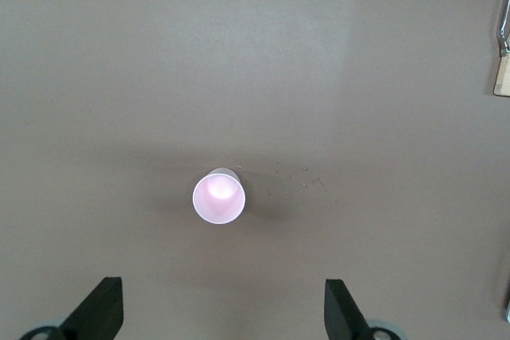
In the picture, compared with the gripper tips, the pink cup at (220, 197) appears higher.
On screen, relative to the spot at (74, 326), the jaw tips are higher.
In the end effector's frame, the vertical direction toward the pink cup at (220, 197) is down.
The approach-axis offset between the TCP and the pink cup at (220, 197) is 16.2 in.
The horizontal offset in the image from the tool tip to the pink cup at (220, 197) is 1.4 in to the left.
